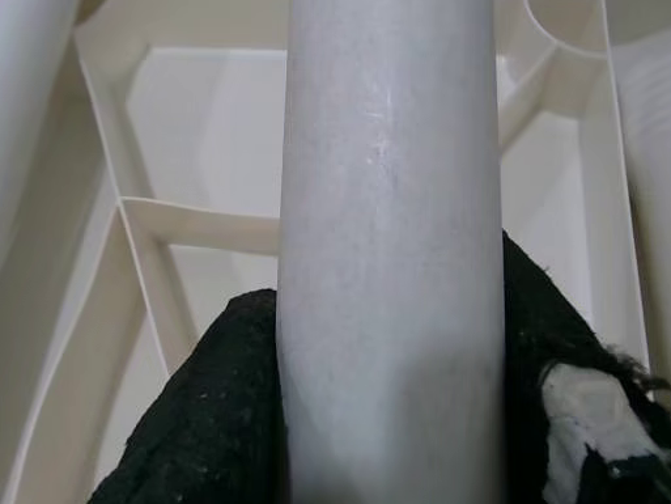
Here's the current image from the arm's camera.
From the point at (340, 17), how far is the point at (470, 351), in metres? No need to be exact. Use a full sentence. Going straight from the point at (340, 17) to the point at (470, 351) covers 0.05 m.
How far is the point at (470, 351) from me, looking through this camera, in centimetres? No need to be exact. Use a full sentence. Seen from the camera, the point at (470, 351) lies at a depth of 7 cm.
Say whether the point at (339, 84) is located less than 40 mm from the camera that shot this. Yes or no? no
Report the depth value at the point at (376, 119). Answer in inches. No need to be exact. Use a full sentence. From the viewpoint of this photo, the point at (376, 119) is 3 in away.
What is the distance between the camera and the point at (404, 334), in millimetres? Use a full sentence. The point at (404, 334) lies at roughly 65 mm from the camera.
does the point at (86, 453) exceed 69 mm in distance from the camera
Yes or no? yes
